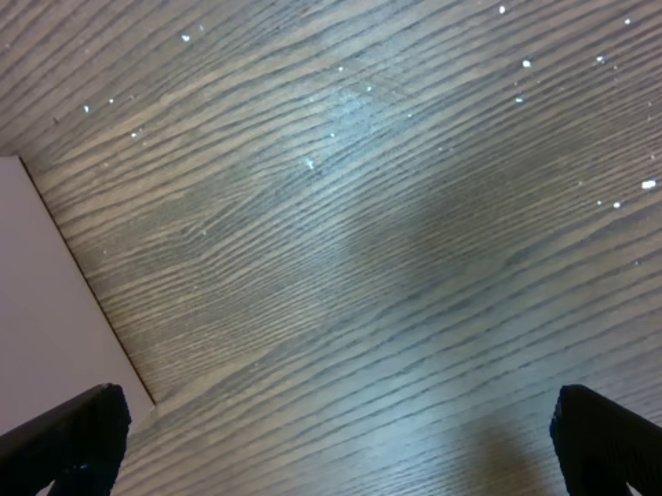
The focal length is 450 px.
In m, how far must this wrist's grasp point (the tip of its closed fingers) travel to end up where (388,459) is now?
0.219

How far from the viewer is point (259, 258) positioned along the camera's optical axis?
271 millimetres

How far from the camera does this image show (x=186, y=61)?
252 millimetres

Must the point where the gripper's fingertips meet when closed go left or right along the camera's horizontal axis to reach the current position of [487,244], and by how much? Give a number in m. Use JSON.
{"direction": "right", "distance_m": 0.087}

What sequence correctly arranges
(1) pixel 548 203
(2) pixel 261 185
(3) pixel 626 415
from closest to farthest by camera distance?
(3) pixel 626 415, (1) pixel 548 203, (2) pixel 261 185

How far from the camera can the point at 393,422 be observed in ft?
0.919

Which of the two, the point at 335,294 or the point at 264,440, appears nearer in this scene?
the point at 335,294

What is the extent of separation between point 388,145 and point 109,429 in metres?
0.196

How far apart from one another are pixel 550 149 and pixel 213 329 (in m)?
0.224

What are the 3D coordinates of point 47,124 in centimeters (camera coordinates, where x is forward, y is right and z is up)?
(27.4, -17.5, 7.6)

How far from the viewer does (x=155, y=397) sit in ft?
1.002

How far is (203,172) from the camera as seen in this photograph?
10.43 inches

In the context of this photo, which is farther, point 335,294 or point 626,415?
point 335,294

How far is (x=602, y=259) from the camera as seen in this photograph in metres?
0.240

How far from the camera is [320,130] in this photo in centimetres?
24.9

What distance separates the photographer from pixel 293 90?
0.809ft

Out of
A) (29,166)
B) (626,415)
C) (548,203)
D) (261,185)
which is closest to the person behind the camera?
(626,415)

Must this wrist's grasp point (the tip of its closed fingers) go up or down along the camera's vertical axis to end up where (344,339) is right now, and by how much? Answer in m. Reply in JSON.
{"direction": "down", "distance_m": 0.021}

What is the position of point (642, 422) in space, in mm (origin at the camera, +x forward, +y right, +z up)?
(72, 51, -28)

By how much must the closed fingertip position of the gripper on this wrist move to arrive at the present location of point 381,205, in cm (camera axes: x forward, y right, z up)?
(15.8, 2.8, 5.8)

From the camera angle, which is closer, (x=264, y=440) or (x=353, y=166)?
(x=353, y=166)

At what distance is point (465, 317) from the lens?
0.848 feet

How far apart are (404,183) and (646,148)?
0.123 m

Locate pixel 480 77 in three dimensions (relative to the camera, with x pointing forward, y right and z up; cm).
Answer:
(23.0, 7.8, 8.8)

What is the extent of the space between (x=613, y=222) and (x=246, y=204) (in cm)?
20.3

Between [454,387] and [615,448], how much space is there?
20.4cm

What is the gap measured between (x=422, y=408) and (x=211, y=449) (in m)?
0.147
